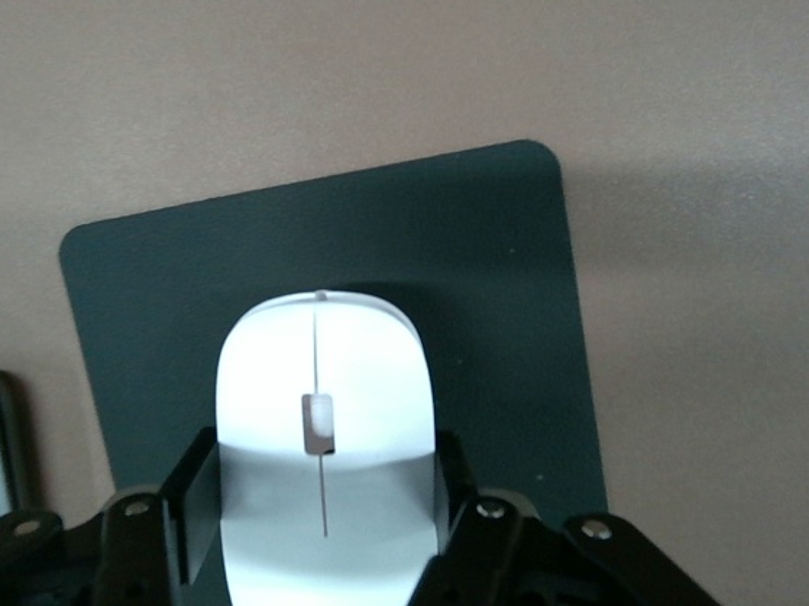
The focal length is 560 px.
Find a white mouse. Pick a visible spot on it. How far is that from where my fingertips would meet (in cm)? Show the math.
Where the fingertips would meet: at (328, 477), depth ≈ 16.4 cm
White mouse: at (324, 392), depth ≈ 14.4 cm
Forward = object depth − fingertip depth = 14.4 − 16.4 = -2.0 cm
Right of the fingertips ≈ 0.0 cm
Down from the fingertips ≈ -3.0 cm
Total distance = √(forward² + right² + down²) = √((-2.0)² + 0.0² + (-3.0)²) = 3.6 cm
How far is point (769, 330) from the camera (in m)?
0.172
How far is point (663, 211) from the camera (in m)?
0.170
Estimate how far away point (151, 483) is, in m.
0.190
